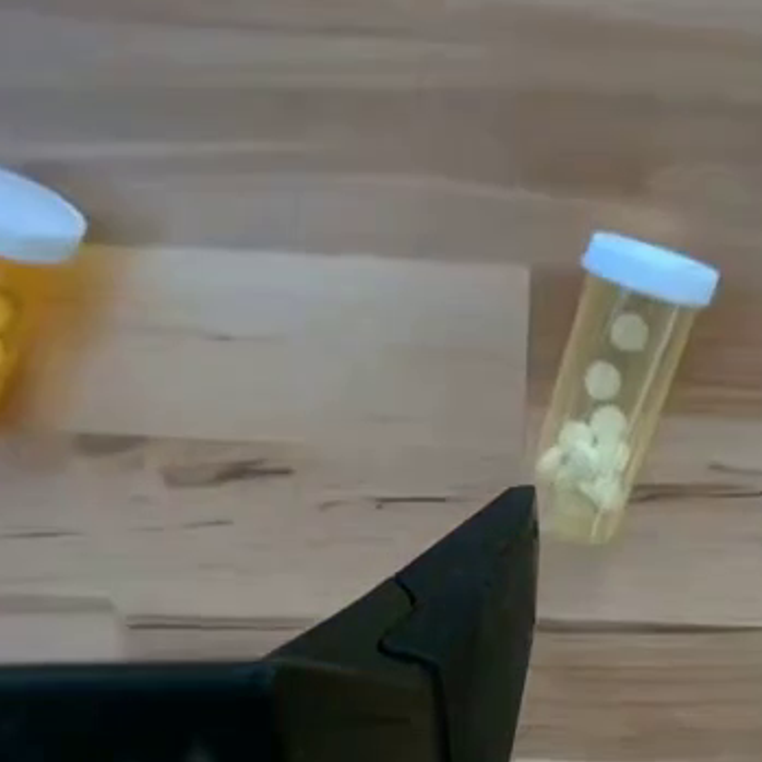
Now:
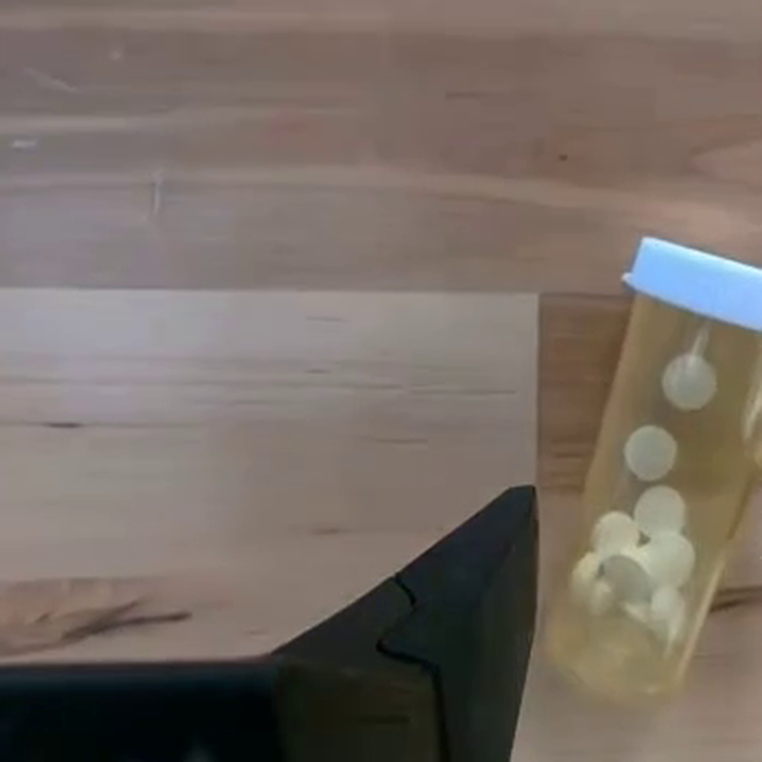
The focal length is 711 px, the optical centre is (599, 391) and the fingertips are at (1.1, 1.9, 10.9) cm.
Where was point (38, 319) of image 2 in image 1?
[210, 269]
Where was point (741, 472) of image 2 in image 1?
[661, 397]
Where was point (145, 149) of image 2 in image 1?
[283, 163]
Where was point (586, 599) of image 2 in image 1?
[553, 478]
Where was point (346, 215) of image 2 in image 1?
[405, 209]
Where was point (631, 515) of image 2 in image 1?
[588, 423]
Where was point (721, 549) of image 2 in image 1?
[645, 447]
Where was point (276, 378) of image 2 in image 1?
[356, 316]
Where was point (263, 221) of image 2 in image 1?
[353, 211]
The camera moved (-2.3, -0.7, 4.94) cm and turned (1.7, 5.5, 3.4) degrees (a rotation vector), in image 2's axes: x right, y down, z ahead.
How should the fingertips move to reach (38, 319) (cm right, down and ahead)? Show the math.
Same point in image 1: (210, 269)
Lens distortion: small
With the camera's turn undone = (210, 269) rotated by (-1.7, -5.5, -3.4) degrees = (112, 311)
Parallax in x = 112 - 38 = 74 px
Pixels from centre = 112 - 599 = -487 px
Depth = (focal length · move right - pixels from centre · move ahead) / parallax = (711 · (-2.3) - (-487) · 4.94) / 74 = (-1635.3 - (-2405.78)) / 74 = 770.48 / 74 = 10.4 cm
Right of the camera = (x - centre x) · depth / focal length = (38 - 599) · 10.4 / 711 = -8.2 cm
Down from the camera = (y - centre y) · depth / focal length = (319 - 391) · 10.4 / 711 = -1.1 cm
Offset = (right, down, depth) - fingertips = (-8.2, -1.1, 10.4) - (1.1, 1.9, 10.9) = (-9.3, -3.0, -0.5) cm
Between the fingers? no
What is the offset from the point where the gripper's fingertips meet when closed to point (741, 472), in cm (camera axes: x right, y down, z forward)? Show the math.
Same point in image 1: (661, 397)
Lens distortion: small
With the camera's turn undone = (661, 397) rotated by (-1.7, -5.5, -3.4) degrees = (594, 416)
Parallax in x = 594 - 741 = -147 px
Pixels from centre = 594 - 599 = -5 px
Depth = (focal length · move right - pixels from centre · move ahead) / parallax = (711 · (-2.3) - (-5) · 4.94) / (-147) = (-1635.3 - (-24.7)) / (-147) = -1610.6 / (-147) = 11.0 cm
Right of the camera = (x - centre x) · depth / focal length = (741 - 599) · 11.0 / 711 = 2.2 cm
Down from the camera = (y - centre y) · depth / focal length = (472 - 391) · 11.0 / 711 = 1.3 cm
Offset = (right, down, depth) - fingertips = (2.2, 1.3, 11.0) - (1.1, 1.9, 10.9) = (1.1, -0.6, 0.1) cm
Between the fingers? yes
